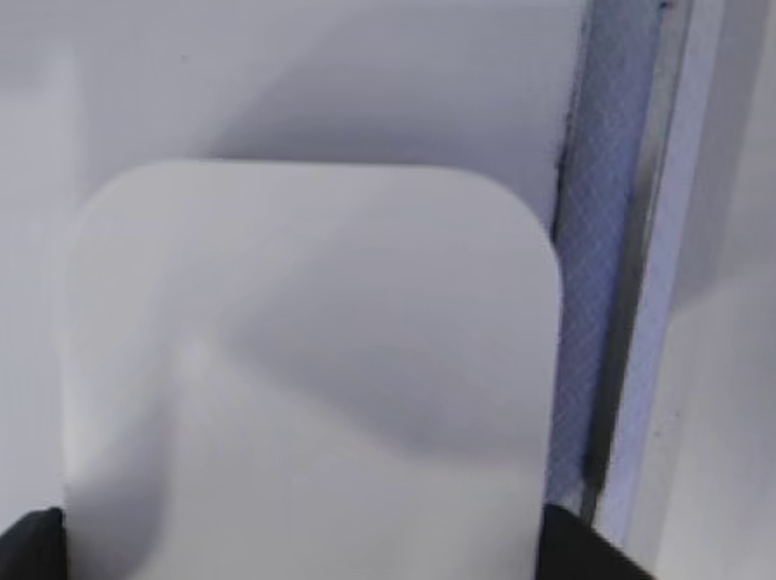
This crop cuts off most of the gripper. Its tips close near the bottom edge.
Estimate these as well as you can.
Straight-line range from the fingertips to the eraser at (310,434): 25 millimeters.
